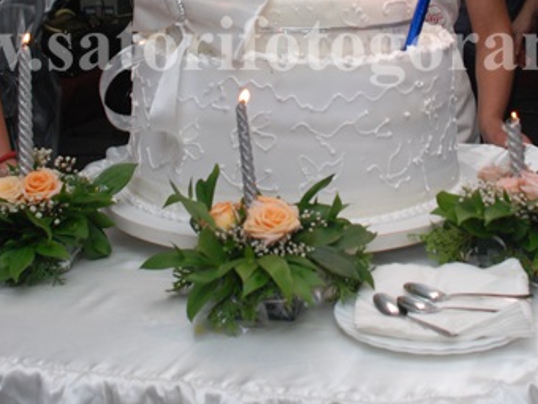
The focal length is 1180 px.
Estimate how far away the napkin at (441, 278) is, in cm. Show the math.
Edges: (353, 307), (529, 303)
Real size ≈ 22.4 cm
Size in pixels = √((529 − 353)² + (307 − 303)²) = 176 px
Distance from the camera = focal length × real size ÷ size in pixels = 1180 × 22.4 ÷ 176 = 150.2 cm
